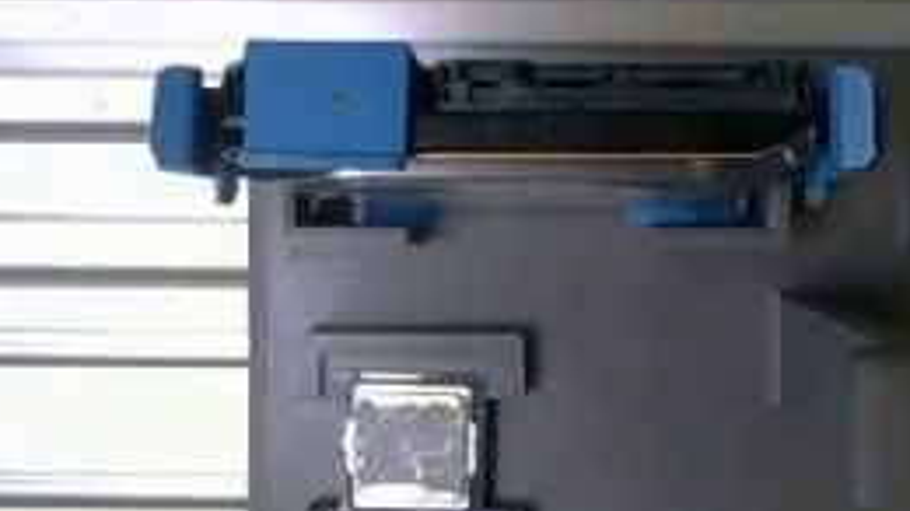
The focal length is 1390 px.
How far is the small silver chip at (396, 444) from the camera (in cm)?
36.6
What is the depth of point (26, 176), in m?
0.38
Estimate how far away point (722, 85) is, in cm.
22.4
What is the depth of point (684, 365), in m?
0.37
